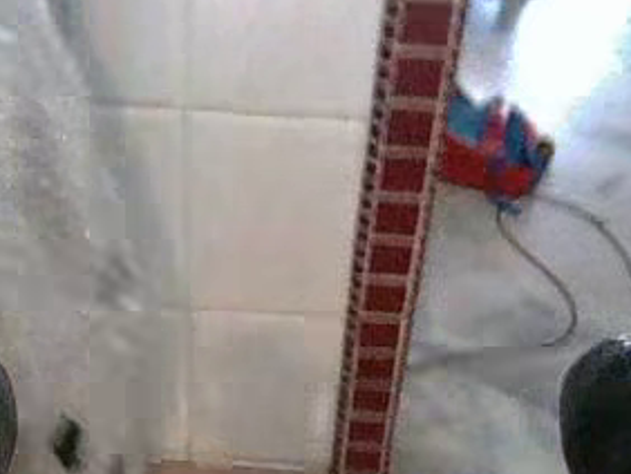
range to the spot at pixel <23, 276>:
33.5 centimetres
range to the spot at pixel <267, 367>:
104.5 centimetres
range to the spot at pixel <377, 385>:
104.7 centimetres
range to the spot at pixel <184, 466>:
113.9 centimetres
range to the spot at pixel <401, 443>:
119.4 centimetres
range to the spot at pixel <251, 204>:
93.0 centimetres
